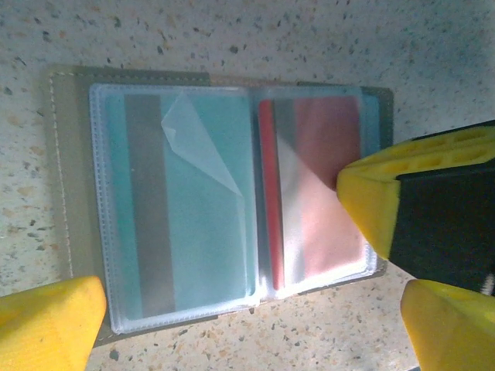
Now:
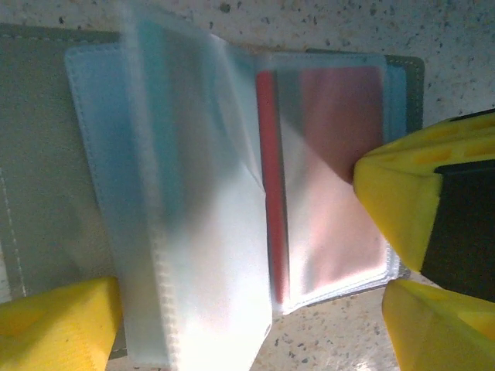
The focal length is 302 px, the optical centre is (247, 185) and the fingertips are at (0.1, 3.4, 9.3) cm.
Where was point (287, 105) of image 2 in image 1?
[282, 127]
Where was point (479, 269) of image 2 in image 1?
[433, 255]
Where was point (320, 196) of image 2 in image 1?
[309, 201]
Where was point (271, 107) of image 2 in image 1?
[270, 129]
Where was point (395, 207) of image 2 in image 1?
[369, 208]
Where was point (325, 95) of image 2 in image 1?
[313, 119]
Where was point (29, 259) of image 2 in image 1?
[77, 253]
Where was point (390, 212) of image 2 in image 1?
[365, 212]
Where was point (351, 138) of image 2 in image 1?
[334, 153]
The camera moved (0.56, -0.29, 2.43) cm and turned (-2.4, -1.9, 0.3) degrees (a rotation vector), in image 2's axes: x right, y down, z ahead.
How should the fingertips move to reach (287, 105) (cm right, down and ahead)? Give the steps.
Same point in image 1: (282, 127)
Lens distortion: small
With the camera's turn undone = (282, 127) rotated by (2.4, 1.9, -0.3) degrees = (292, 113)
Disparity in y = 113 - 105 = 8 px, too small to triangulate
Depth ≈ 10.3 cm
Right of the camera = (x - centre x) * depth / focal length = (287 - 247) * 10.3 / 302 = 1.4 cm
Down from the camera = (y - centre y) * depth / focal length = (105 - 185) * 10.3 / 302 = -2.7 cm
From the fingertips = (right, down, depth) - fingertips = (1.4, -2.7, 10.3) - (0.1, 3.4, 9.3) = (1.3, -6.1, 1.0) cm
Would closing now pinch that exact spot? no
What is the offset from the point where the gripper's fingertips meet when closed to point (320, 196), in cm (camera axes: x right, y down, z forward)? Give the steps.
Same point in image 1: (309, 201)
Lens distortion: small
With the camera's turn undone = (309, 201) rotated by (2.4, 1.9, -0.3) degrees = (319, 188)
Disparity in y = 188 - 196 = -8 px, too small to triangulate
Depth ≈ 11.3 cm
Right of the camera = (x - centre x) * depth / focal length = (320 - 247) * 11.3 / 302 = 2.7 cm
Down from the camera = (y - centre y) * depth / focal length = (196 - 185) * 11.3 / 302 = 0.4 cm
From the fingertips = (right, down, depth) - fingertips = (2.7, 0.4, 11.3) - (0.1, 3.4, 9.3) = (2.6, -3.0, 2.0) cm
Would closing now pinch that exact spot? no
